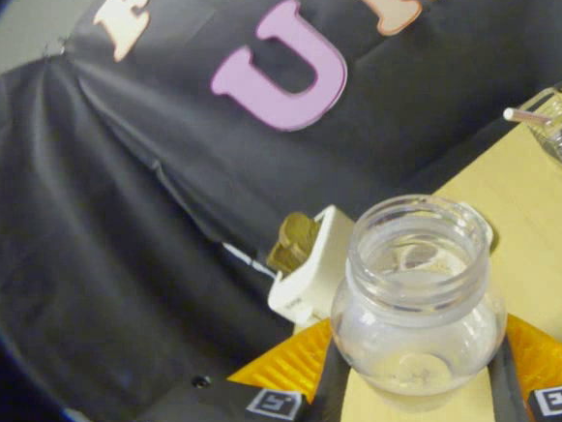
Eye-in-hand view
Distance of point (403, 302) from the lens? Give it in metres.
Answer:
0.081 m
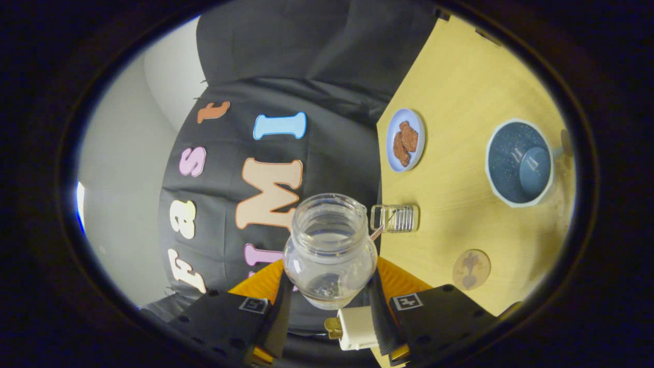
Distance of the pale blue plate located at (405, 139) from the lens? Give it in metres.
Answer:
0.467 m
